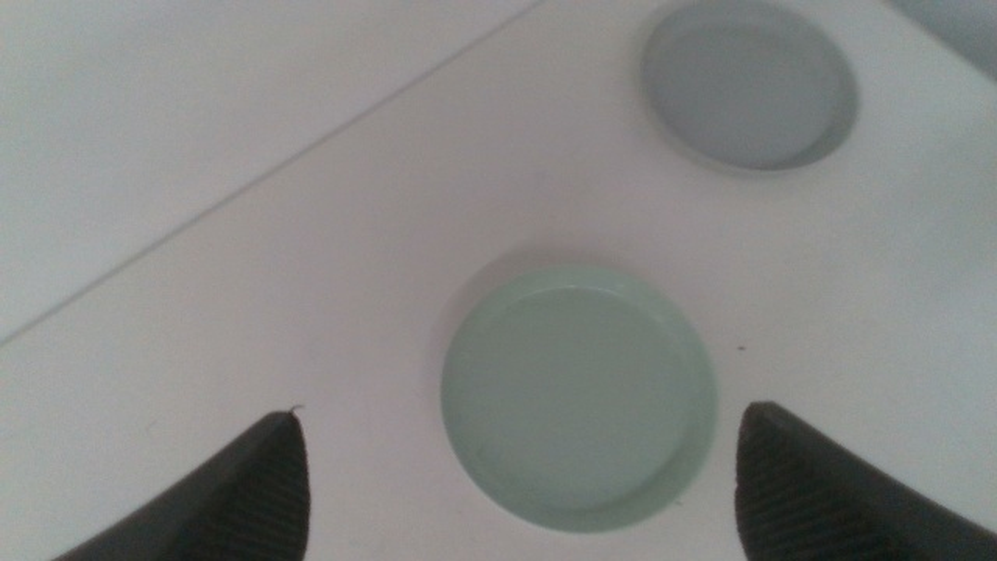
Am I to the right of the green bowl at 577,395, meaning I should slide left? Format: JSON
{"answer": false}
